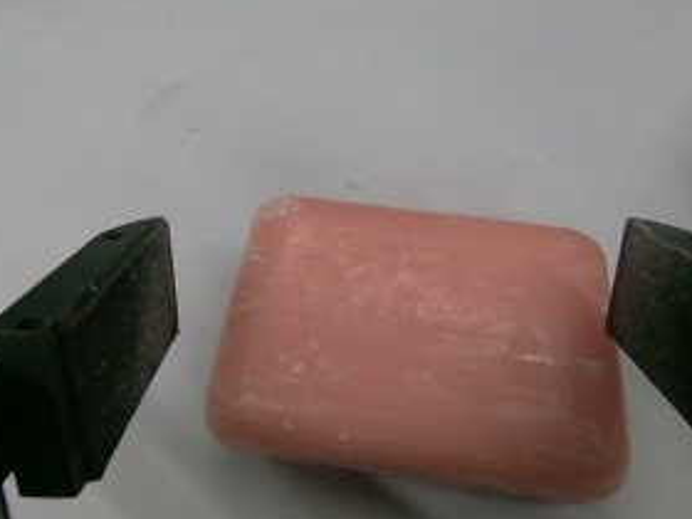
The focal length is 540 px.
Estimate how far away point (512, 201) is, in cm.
15.1
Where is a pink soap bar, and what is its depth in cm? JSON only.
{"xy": [418, 354], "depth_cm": 10.0}
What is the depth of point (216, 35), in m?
0.19
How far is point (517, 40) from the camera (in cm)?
18.5
